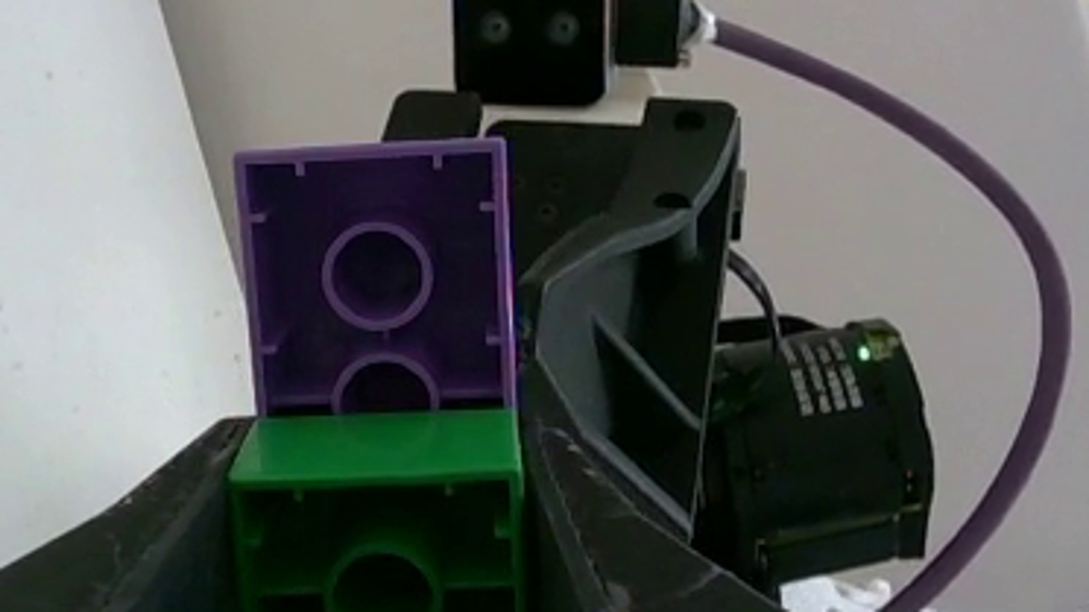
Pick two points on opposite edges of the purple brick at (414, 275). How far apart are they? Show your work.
True size ≈ 3.2 cm
Endpoints: (248, 283), (511, 271)
Size in pixels = sqrt((511 - 248)^2 + (283 - 271)^2) = 263 px
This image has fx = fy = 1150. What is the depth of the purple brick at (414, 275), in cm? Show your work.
Depth = focal length * true size / size in pixels = 1150 * 3.2 / 263 = 14.0 cm
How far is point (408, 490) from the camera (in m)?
0.126
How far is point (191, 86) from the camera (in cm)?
76.6
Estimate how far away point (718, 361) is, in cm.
31.6
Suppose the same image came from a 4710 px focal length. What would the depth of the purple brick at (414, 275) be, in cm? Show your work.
Depth = focal length * true size / size in pixels = 4710 * 3.2 / 263 = 57.3 cm
